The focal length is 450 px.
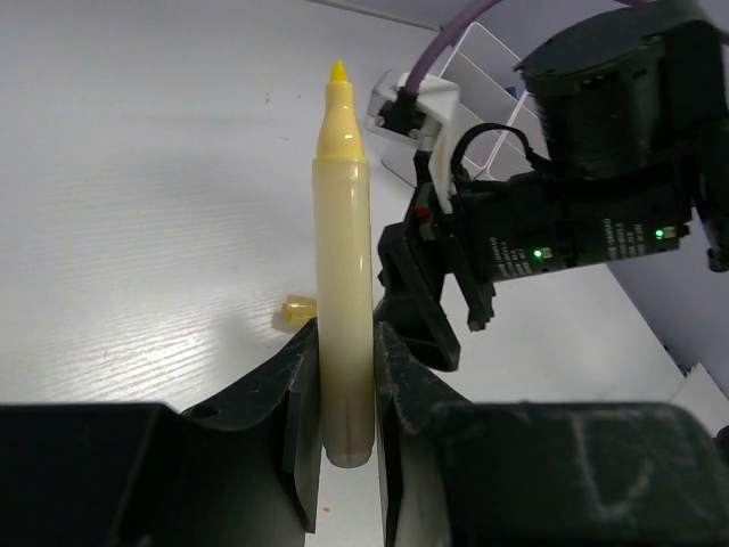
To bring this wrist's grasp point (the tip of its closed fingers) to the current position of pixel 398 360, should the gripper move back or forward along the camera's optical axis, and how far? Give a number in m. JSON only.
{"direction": "back", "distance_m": 0.045}

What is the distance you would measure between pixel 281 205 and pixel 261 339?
131mm

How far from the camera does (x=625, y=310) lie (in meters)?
0.640

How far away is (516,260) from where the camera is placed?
0.826ft

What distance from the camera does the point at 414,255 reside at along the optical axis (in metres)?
0.230

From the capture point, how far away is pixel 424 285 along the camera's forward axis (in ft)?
0.782

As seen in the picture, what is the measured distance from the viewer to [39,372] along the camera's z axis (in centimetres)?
24.1

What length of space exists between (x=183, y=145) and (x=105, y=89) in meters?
0.073

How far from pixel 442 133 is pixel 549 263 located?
0.093 m

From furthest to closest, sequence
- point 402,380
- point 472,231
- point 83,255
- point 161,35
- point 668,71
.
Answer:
point 161,35 > point 83,255 > point 472,231 > point 668,71 > point 402,380

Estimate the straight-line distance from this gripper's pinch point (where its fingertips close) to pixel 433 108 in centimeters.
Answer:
13.4

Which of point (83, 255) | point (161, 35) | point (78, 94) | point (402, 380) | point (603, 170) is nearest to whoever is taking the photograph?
point (402, 380)

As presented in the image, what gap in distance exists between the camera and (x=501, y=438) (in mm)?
33

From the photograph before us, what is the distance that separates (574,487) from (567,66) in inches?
7.59

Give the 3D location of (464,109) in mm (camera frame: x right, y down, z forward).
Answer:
(103, -182, 475)

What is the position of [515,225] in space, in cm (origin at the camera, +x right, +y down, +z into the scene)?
(8.1, -3.0, 24.4)

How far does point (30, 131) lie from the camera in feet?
1.003

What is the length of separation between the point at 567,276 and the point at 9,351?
0.589m

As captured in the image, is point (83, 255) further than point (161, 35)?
No

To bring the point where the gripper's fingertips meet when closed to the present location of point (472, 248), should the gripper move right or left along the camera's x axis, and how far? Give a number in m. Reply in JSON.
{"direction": "right", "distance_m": 0.066}

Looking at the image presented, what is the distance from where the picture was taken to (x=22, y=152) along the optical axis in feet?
0.970

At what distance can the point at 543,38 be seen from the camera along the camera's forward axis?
0.737 metres

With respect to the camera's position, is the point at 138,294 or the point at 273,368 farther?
the point at 138,294

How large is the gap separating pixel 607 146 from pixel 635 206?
0.134ft

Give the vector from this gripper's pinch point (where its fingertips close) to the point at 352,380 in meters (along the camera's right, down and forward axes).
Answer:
(0.002, 0.009, -0.037)

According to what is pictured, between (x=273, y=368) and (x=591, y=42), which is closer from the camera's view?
(x=273, y=368)

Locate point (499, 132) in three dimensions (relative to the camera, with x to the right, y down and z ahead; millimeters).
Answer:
(144, -161, 484)
